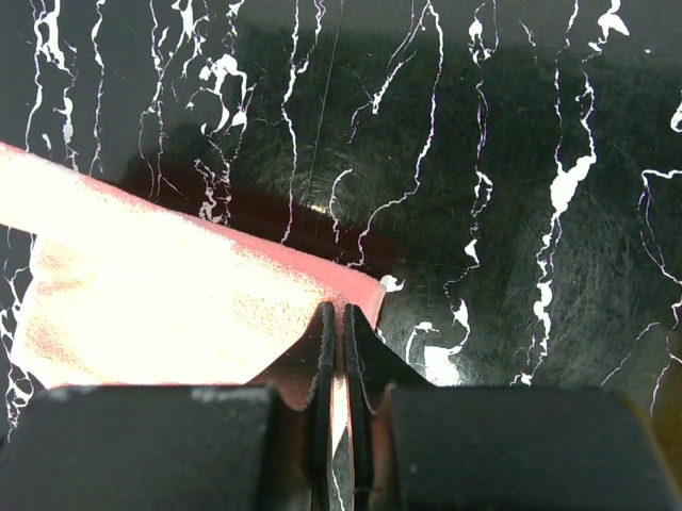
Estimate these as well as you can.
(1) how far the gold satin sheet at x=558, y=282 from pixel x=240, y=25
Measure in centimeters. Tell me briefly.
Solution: I can't find the gold satin sheet in this picture.
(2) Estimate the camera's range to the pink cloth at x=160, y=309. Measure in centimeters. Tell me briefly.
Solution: The pink cloth at x=160, y=309 appears at a camera distance of 22.5 cm.
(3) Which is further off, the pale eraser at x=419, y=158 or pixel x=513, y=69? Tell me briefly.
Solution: No pale eraser in view, so I can't say.
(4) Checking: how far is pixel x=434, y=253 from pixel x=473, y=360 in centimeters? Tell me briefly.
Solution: The direct distance between pixel x=434, y=253 and pixel x=473, y=360 works out to 5.9 cm.
